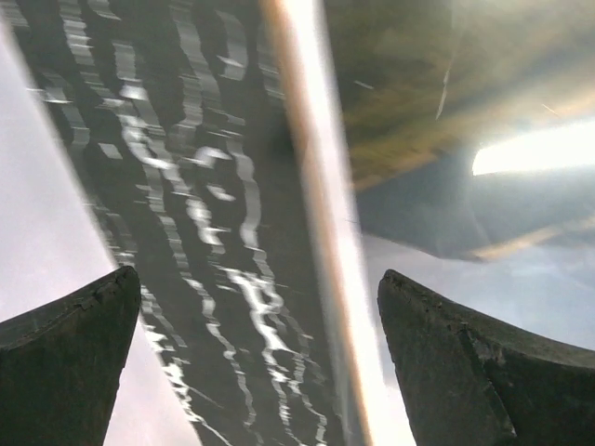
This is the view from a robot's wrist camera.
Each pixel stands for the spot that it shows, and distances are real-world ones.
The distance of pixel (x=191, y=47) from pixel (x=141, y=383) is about 252 millimetres.
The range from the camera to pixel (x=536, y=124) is 159 millimetres.
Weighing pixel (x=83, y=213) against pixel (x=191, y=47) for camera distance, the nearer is pixel (x=191, y=47).
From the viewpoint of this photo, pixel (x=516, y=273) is 188 millimetres away.
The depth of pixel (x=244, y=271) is 232 millimetres.
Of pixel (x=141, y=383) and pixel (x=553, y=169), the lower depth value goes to pixel (x=553, y=169).
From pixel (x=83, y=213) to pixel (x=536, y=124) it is 246 millimetres.
